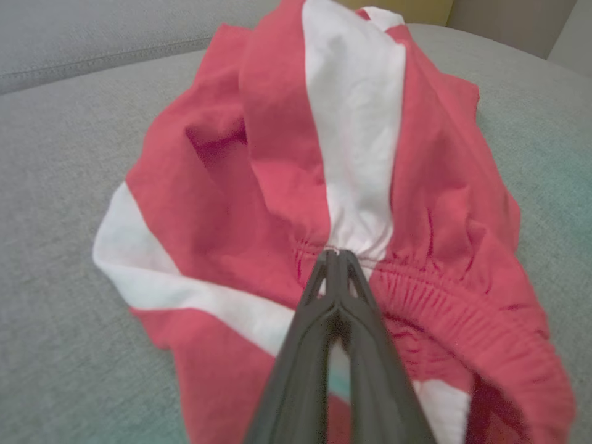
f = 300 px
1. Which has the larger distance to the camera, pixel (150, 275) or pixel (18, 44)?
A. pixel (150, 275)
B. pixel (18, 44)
B.
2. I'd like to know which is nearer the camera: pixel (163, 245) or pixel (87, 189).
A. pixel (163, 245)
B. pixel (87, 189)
A.
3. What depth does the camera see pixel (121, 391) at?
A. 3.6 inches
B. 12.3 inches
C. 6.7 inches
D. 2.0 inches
A.
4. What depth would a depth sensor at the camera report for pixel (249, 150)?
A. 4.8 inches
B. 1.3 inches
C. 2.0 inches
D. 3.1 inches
A.
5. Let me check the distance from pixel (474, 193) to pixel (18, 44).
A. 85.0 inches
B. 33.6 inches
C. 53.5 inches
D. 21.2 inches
D.
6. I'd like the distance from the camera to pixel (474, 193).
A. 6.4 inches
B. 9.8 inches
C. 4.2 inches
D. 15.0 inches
C.
